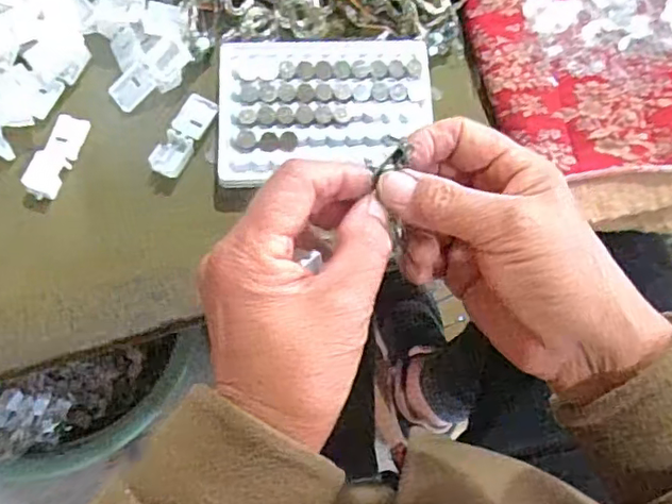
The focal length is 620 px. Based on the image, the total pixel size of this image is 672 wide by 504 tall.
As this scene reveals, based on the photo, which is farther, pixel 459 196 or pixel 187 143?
pixel 187 143

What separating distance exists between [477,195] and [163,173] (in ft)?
0.664

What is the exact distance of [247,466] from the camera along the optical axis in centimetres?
22.8

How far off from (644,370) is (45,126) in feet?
1.150

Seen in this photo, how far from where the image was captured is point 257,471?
0.751ft

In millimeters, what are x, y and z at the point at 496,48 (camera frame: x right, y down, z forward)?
(102, -130, 399)

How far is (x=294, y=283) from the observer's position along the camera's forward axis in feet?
0.814

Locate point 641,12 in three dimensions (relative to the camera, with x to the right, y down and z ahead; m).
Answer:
(0.199, -0.156, 0.409)

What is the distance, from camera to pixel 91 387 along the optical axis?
2.973 feet

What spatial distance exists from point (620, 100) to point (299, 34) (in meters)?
0.208

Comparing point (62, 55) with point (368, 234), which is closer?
point (368, 234)

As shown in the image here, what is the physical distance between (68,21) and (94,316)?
0.605ft

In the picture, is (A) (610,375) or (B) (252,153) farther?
(B) (252,153)

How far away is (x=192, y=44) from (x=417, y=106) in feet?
0.480

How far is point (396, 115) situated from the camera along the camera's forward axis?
0.388 meters

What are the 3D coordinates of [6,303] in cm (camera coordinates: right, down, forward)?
(-18.6, 2.9, 34.8)

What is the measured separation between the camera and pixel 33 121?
1.221 feet

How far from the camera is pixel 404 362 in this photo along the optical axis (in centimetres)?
77.4

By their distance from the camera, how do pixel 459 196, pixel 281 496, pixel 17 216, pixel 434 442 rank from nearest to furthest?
pixel 281 496
pixel 459 196
pixel 17 216
pixel 434 442

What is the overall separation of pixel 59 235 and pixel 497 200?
25.3 centimetres

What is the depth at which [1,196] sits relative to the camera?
0.367 meters

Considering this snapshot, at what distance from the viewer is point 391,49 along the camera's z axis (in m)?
0.396

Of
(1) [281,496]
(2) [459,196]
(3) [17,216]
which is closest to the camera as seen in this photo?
(1) [281,496]
